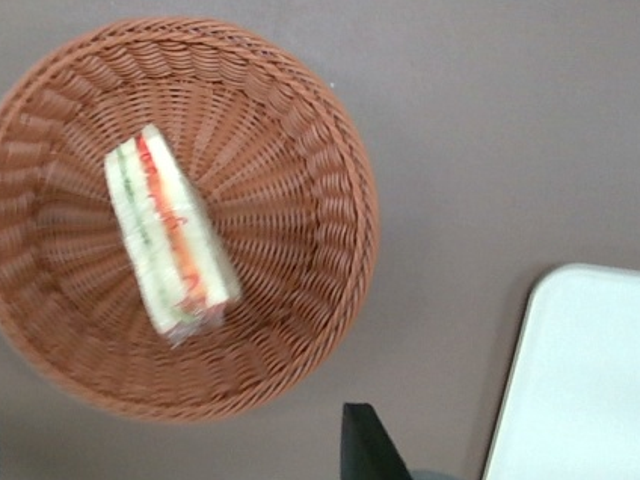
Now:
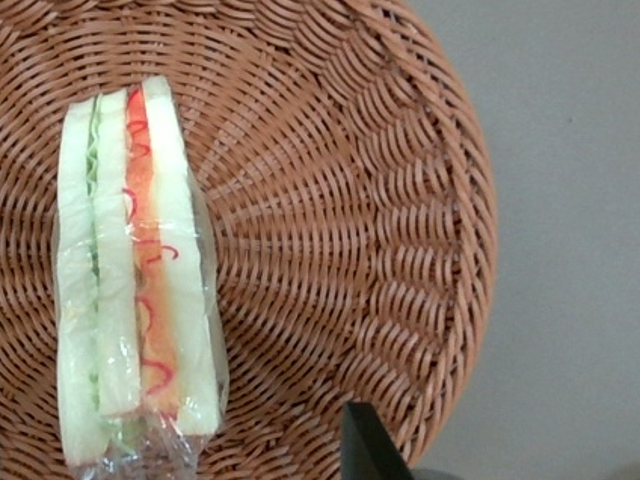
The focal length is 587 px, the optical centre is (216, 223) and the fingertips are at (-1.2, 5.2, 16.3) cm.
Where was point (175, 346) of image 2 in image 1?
[196, 265]
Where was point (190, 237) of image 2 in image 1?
[190, 209]
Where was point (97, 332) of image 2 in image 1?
[156, 271]
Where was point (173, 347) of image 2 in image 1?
[195, 266]
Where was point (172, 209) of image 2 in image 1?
[177, 197]
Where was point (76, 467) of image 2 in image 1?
[164, 333]
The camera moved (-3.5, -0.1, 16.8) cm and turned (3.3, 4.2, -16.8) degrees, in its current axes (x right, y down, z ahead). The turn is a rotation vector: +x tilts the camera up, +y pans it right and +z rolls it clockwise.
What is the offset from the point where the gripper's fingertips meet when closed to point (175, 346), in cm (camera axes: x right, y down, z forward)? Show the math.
Match in image 1: (196, 265)
Lens distortion: small
Corrected for the turn = (196, 265) rotated by (-3.3, -4.2, 16.8) degrees = (137, 285)
Parallax in y = 285 - 346 = -61 px
Pixels from centre = 285 - 223 = 62 px
Depth = (focal length × move down - pixels from centre × move ahead) / parallax = (587 × (-0.1) - 62 × 16.8) / (-61) = (-58.7 - 1041.6) / (-61) = -1100.3 / (-61) = 18.0 cm
Right of the camera = (x - centre x) × depth / focal length = (175 - 216) × 18.0 / 587 = -1.3 cm
Down from the camera = (y - centre y) × depth / focal length = (346 - 223) × 18.0 / 587 = 3.8 cm
From the fingertips = (right, down, depth) - fingertips = (-1.3, 3.8, 18.0) - (-1.2, 5.2, 16.3) = (-0.1, -1.4, 1.7) cm
Between the fingers? no
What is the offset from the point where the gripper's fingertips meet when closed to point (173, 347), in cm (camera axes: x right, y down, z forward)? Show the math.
Match in image 1: (195, 266)
Lens distortion: small
Corrected for the turn = (195, 266) rotated by (-3.3, -4.2, 16.8) degrees = (135, 286)
Parallax in y = 286 - 347 = -61 px
Pixels from centre = 286 - 223 = 63 px
Depth = (focal length × move down - pixels from centre × move ahead) / parallax = (587 × (-0.1) - 63 × 16.8) / (-61) = (-58.7 - 1058.4) / (-61) = -1117.1 / (-61) = 18.3 cm
Right of the camera = (x - centre x) × depth / focal length = (173 - 216) × 18.3 / 587 = -1.3 cm
Down from the camera = (y - centre y) × depth / focal length = (347 - 223) × 18.3 / 587 = 3.9 cm
From the fingertips = (right, down, depth) - fingertips = (-1.3, 3.9, 18.3) - (-1.2, 5.2, 16.3) = (-0.1, -1.3, 2.0) cm
Between the fingers? no
